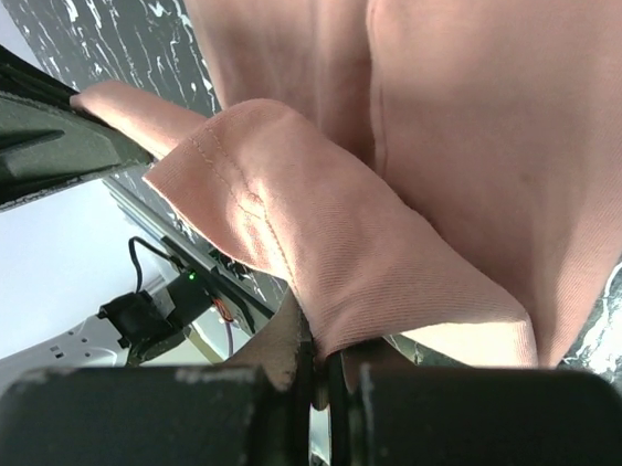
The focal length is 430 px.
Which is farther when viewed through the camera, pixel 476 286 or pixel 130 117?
pixel 130 117

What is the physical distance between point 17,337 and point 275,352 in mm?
894

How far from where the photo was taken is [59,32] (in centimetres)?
42.8

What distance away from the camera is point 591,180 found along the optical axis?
0.11 m

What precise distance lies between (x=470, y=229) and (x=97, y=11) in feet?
1.05

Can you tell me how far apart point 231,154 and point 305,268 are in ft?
0.17

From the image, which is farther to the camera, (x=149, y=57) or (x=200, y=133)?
(x=149, y=57)

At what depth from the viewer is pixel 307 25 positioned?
0.16 metres

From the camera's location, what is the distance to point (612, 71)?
93mm

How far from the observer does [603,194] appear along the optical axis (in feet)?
0.37

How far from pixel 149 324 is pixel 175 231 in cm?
13.1

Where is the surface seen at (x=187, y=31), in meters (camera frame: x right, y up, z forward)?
(-0.071, 0.115, 0.247)

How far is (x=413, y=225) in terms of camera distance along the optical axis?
12.4 centimetres

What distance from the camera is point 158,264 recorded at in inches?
29.57

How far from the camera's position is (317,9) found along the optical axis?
0.15 m

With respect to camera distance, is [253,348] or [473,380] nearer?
[473,380]

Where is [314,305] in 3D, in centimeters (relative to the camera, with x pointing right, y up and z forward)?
(0.1, -1.7, 10.1)

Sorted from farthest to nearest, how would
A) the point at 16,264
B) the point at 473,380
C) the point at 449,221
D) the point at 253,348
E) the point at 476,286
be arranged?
the point at 16,264
the point at 449,221
the point at 476,286
the point at 253,348
the point at 473,380

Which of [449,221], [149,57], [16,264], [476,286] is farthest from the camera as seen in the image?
[16,264]

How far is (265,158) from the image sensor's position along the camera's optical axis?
0.434ft

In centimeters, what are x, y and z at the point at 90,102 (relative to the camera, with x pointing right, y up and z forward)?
(-9.5, 5.6, 18.7)

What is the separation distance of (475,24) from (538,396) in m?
0.10

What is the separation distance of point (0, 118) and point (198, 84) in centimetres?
12.3
